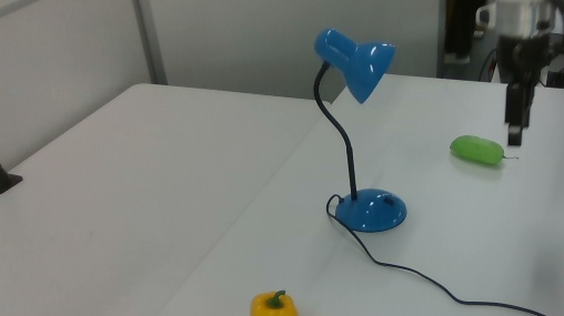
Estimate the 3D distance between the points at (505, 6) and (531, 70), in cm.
10.3
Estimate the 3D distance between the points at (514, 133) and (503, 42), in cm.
13.8
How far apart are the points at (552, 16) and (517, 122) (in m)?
0.158
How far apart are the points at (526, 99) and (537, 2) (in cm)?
14.4
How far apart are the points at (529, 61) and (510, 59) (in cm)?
2.8
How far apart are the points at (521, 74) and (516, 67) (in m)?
0.014
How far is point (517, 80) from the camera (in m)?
1.027
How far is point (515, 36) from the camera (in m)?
1.002
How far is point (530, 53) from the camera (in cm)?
100.5
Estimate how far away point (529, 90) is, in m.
1.044
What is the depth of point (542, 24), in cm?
97.6
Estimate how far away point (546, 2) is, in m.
0.966
